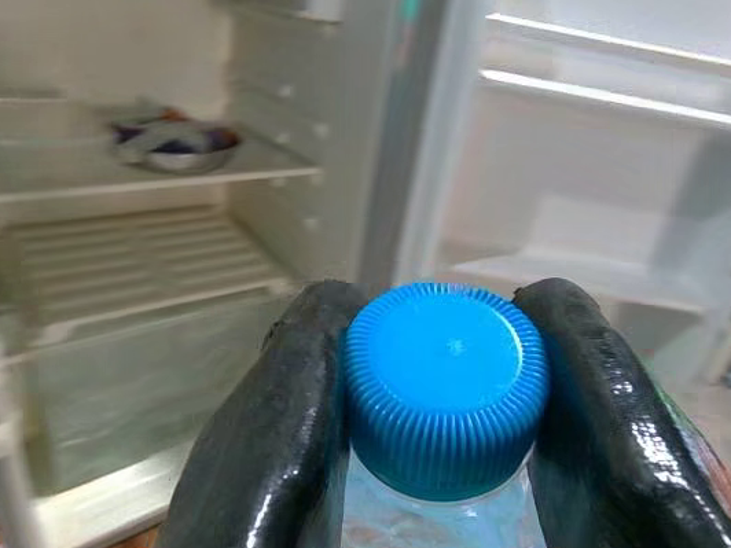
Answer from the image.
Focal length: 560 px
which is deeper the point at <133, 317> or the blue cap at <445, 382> The point at <133, 317>.
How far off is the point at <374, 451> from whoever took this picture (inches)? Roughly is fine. 3 inches.
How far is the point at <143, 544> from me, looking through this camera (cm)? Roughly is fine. 75 centimeters.
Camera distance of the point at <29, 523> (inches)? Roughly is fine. 24 inches.
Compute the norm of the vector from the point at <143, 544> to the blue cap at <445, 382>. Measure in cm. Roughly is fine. 82 centimeters.
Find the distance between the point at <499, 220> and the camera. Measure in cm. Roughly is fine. 63 centimeters.
